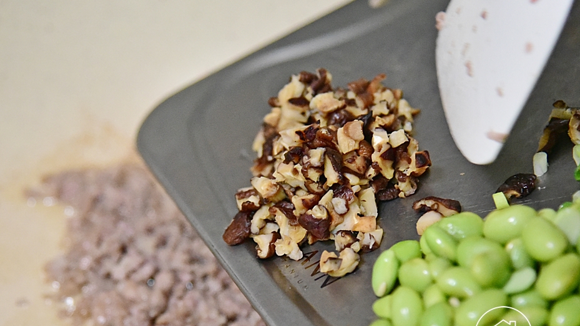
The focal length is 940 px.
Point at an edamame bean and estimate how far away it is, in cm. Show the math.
Location: (507, 223)
Edges: (483, 235), (532, 209)
Size in the image = √((532 - 483)² + (235 - 209)²) = 55 px
Real size ≈ 1.5 cm
Depth = focal length · real size / size in the image = 940 · 1.5 / 55 = 25.6 cm
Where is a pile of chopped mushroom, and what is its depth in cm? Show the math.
Location: (328, 168)
Edges: (262, 256), (389, 88)
Size in the image = √((389 - 262)² + (256 - 88)²) = 211 px
Real size ≈ 6.6 cm
Depth = focal length · real size / size in the image = 940 · 6.6 / 211 = 29.4 cm
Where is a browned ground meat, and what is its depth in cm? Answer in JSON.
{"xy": [163, 303], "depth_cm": 35.5}
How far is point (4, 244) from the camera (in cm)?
40.3
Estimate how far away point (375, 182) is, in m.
0.298
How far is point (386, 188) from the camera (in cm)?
30.1
